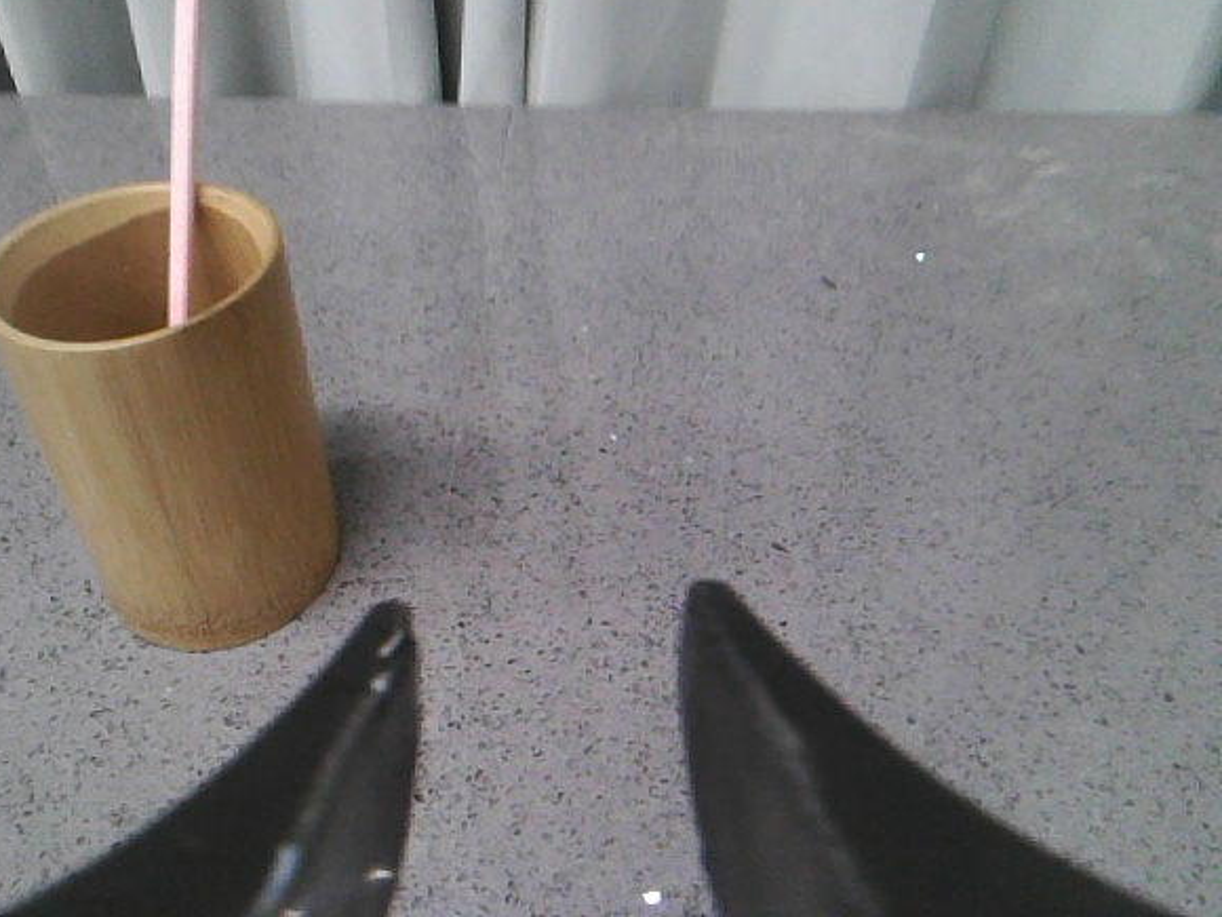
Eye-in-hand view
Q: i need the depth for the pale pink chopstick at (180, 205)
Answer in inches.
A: 12.2in
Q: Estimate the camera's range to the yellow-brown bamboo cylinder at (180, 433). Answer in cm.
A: 27.7cm
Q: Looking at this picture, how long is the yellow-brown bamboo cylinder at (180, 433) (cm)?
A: 14.7cm
